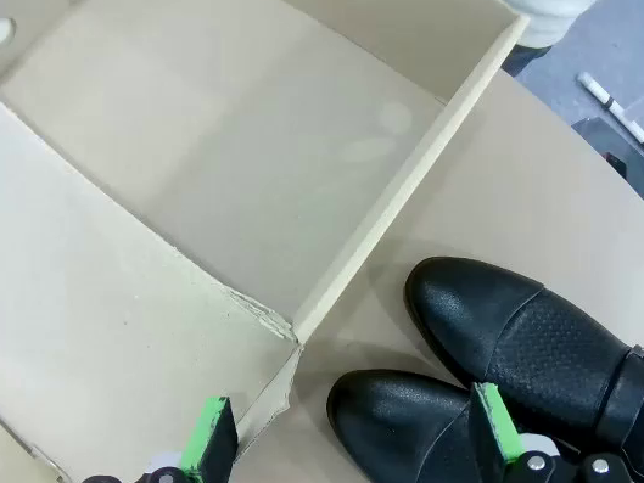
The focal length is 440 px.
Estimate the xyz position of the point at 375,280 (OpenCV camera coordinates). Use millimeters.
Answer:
(35, 25, 286)

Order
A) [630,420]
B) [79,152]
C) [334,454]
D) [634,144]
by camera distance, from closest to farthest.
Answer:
[630,420], [334,454], [79,152], [634,144]

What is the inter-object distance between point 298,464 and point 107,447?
0.12 meters

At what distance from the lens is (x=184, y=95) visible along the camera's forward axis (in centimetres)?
30.0

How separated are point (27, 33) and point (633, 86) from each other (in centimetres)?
203.1

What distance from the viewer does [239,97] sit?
30.3 centimetres

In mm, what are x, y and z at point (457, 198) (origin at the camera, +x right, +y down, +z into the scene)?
(96, -31, 304)

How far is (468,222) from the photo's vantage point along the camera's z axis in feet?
0.99

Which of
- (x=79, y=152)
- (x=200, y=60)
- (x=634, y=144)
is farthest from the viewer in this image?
(x=634, y=144)

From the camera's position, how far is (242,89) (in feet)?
1.00

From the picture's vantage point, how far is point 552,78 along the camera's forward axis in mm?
1410

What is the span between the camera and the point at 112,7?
0.31m

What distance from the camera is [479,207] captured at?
30.5 cm

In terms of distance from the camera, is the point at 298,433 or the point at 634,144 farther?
the point at 634,144

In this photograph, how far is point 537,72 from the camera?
1.41 meters

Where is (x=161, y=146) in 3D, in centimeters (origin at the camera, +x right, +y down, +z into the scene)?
(-11.2, -6.7, 29.0)

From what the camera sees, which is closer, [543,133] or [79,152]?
[79,152]

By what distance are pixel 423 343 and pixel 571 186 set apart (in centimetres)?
18.2

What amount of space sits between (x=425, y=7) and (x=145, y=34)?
0.709 ft

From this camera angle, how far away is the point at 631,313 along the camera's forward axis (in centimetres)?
30.3

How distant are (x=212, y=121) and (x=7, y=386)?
233mm

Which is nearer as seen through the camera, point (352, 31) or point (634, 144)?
point (352, 31)

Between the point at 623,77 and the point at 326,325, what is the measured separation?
1.91 m
